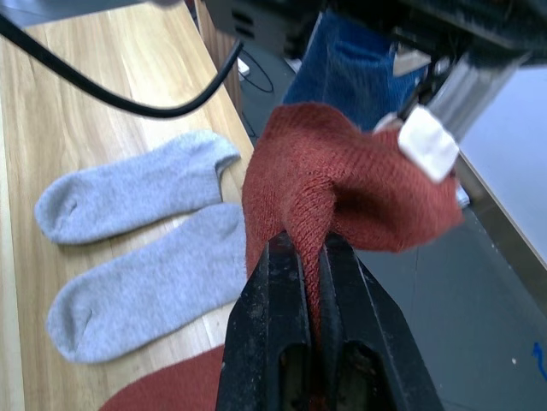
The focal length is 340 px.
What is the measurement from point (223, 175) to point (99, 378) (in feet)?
0.65

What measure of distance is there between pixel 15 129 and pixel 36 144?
0.03m

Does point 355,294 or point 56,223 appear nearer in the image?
point 355,294

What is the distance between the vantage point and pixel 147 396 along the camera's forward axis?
0.24 metres

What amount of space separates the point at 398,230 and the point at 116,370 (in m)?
0.25

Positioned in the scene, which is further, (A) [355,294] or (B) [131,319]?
(B) [131,319]

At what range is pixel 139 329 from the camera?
26.1 centimetres

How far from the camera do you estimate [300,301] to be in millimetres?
65

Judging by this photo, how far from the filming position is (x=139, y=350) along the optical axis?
10.28 inches

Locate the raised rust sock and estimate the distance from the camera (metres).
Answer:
(342, 184), 0.085 metres

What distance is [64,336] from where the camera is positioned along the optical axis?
0.818 feet

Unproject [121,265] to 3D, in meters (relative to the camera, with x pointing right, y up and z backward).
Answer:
(-0.124, -0.050, -0.278)

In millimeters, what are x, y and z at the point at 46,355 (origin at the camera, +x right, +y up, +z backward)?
(-173, -115, -257)

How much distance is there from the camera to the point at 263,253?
3.03 inches

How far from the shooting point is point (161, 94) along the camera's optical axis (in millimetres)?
379

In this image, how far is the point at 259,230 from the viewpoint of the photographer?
0.369 feet

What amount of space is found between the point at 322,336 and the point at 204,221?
0.25 meters

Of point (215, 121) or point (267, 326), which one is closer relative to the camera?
point (267, 326)
